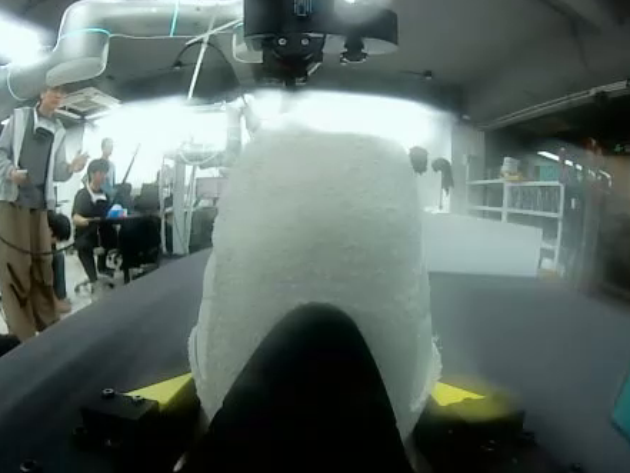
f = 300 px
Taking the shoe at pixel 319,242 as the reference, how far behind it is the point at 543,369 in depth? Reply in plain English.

About 8.7 centimeters.

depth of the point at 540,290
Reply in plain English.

Estimated at 37.7 centimeters.

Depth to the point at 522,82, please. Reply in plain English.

Maybe 306.4 centimeters.

